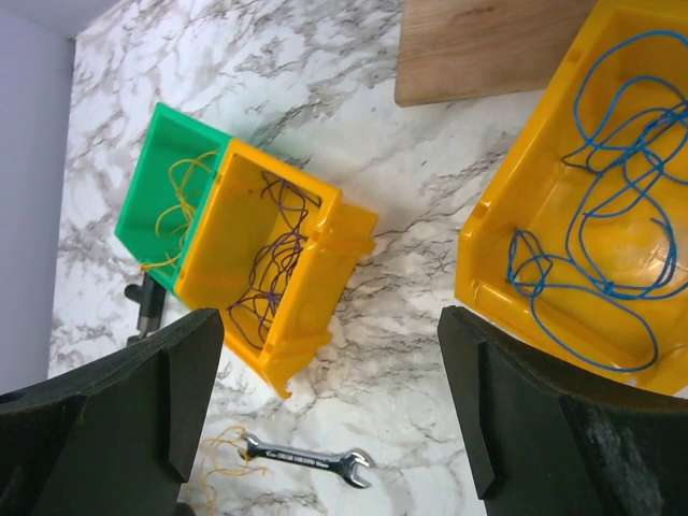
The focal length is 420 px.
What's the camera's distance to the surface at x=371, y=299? 0.349 m
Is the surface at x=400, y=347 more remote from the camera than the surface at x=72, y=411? Yes
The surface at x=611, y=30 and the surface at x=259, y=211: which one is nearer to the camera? The surface at x=611, y=30
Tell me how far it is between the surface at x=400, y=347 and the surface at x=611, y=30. 0.238 m
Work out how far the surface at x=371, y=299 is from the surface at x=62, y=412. 0.291 m
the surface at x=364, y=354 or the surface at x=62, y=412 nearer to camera The surface at x=62, y=412
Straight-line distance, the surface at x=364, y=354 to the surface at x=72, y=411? 0.292 m
